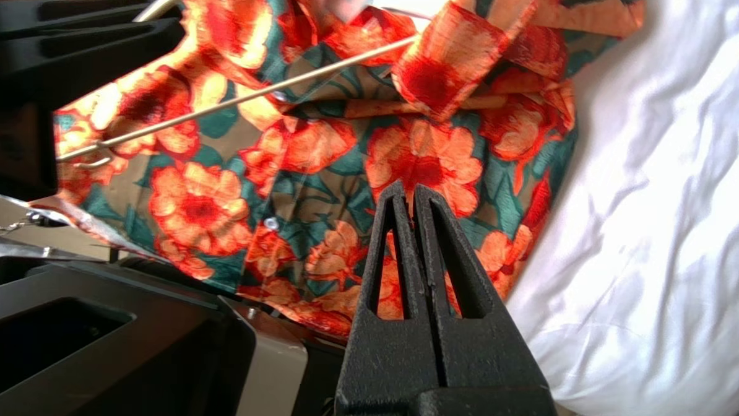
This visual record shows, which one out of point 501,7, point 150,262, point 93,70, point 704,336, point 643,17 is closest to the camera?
point 93,70

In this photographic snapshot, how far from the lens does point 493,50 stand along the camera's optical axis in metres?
0.248

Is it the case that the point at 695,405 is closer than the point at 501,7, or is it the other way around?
the point at 501,7

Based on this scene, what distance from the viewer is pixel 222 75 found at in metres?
0.350

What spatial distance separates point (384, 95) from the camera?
1.044 ft

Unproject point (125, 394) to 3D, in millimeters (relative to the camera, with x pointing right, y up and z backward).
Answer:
(-160, -123, -265)

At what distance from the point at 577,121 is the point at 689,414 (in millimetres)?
335

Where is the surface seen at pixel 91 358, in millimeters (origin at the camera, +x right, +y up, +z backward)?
(-187, -102, -272)

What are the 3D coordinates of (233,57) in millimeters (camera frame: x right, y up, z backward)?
(-105, 117, -313)

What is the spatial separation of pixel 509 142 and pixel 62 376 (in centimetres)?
35.6

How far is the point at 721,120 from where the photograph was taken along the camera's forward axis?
313 mm

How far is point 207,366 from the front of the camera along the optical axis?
37.6cm

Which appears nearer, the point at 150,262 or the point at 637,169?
the point at 637,169

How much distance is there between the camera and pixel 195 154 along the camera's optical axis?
37.4 cm

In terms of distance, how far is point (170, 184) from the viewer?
15.23 inches

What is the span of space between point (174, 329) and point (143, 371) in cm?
6.5

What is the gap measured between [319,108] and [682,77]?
0.291 metres

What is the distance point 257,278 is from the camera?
416 millimetres

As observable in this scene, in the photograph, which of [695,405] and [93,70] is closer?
[93,70]

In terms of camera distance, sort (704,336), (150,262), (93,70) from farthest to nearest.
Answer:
(150,262) → (704,336) → (93,70)

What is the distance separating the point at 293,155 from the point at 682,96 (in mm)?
325

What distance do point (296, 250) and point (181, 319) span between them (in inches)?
4.70

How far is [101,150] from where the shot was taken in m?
0.375
